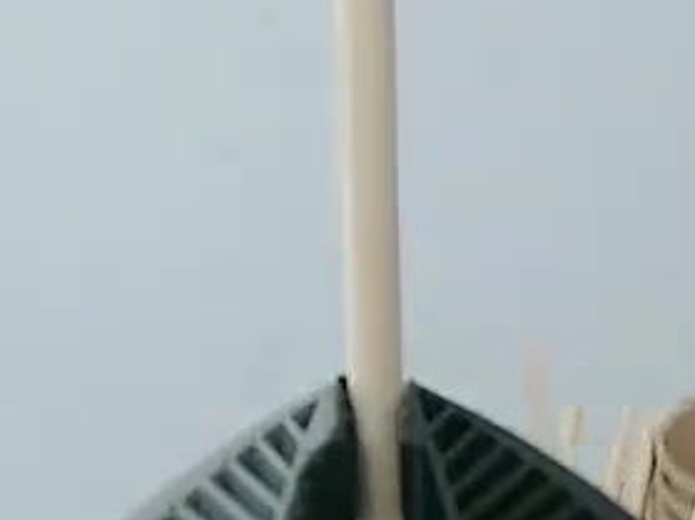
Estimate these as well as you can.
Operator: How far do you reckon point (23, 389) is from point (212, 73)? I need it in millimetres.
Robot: Around 165 millimetres, point to point.
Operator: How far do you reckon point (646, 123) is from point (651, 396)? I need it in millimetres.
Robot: Around 136 millimetres, point to point.
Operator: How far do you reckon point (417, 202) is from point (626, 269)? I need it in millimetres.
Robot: Around 104 millimetres, point to point.
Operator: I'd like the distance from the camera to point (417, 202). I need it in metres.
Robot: Around 0.503 metres.
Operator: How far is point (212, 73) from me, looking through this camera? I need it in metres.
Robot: I'd say 0.485 metres.
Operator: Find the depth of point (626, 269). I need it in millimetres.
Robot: It's roughly 515 millimetres from the lens.
